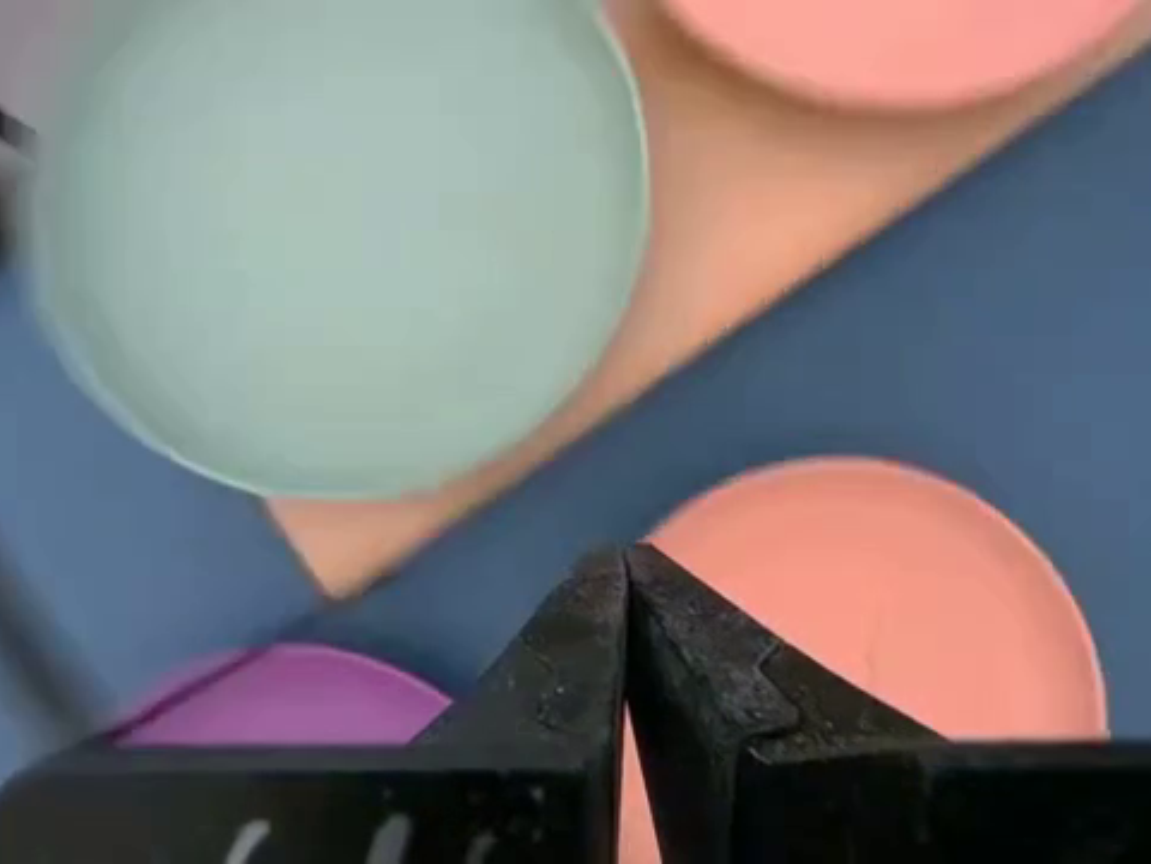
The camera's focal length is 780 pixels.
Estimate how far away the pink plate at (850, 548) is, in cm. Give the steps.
True size ≈ 16.4 cm
Opposite edges: (736, 478), (1104, 708)
Size in the image = √((1104 − 736)² + (708 − 478)²) = 434 px
Depth = focal length × true size ÷ size in the image = 780 × 16.4 ÷ 434 = 29.5 cm
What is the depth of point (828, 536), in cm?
30.1
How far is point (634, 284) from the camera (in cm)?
27.0
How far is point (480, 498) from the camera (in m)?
0.271
